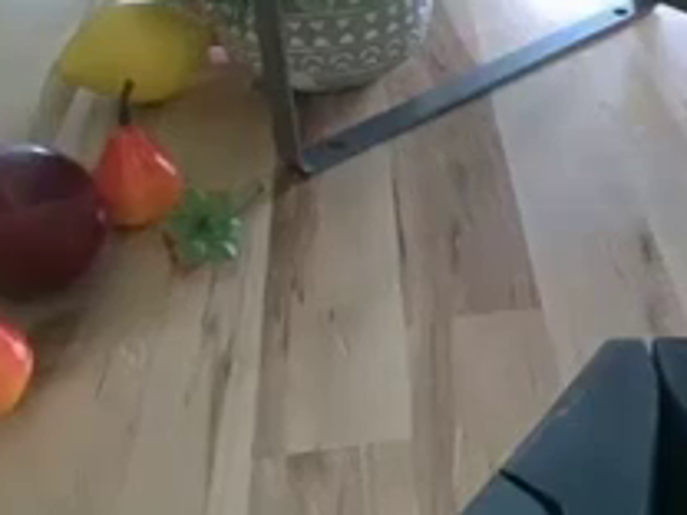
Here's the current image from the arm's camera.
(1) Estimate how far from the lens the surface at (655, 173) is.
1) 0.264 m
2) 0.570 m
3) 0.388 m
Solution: 3) 0.388 m
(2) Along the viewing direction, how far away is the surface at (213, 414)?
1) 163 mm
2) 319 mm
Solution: 2) 319 mm
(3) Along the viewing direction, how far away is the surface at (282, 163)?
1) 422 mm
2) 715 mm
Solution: 1) 422 mm
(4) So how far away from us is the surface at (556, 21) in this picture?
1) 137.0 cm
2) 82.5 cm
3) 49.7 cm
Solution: 3) 49.7 cm
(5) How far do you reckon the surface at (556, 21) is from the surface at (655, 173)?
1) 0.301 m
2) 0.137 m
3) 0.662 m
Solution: 2) 0.137 m
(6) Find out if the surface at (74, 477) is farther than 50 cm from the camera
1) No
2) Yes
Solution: 1) No
